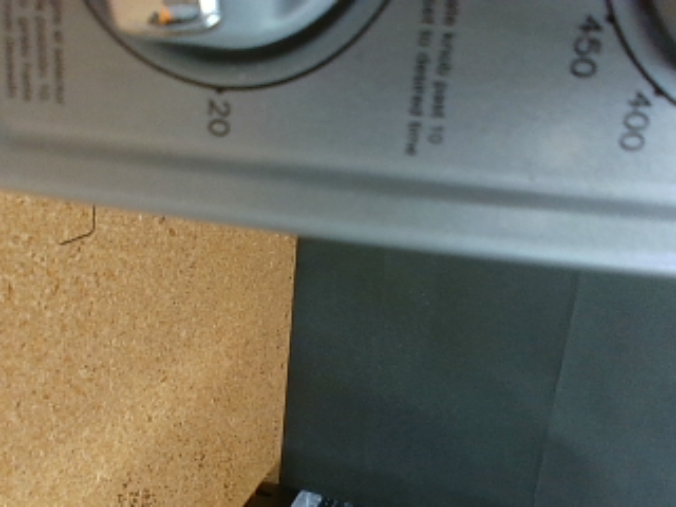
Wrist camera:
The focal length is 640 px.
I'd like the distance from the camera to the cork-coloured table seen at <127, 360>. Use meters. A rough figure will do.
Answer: about 0.28 m
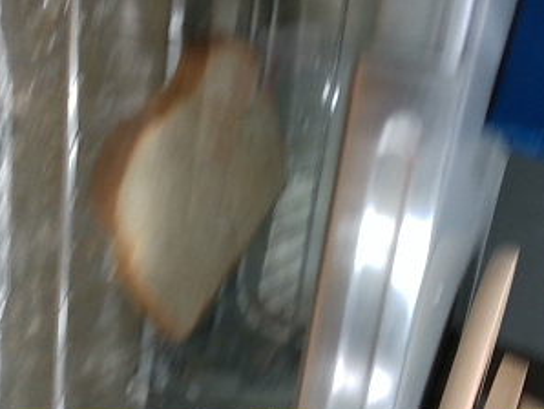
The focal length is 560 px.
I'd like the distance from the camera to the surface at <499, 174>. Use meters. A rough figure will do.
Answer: about 0.28 m
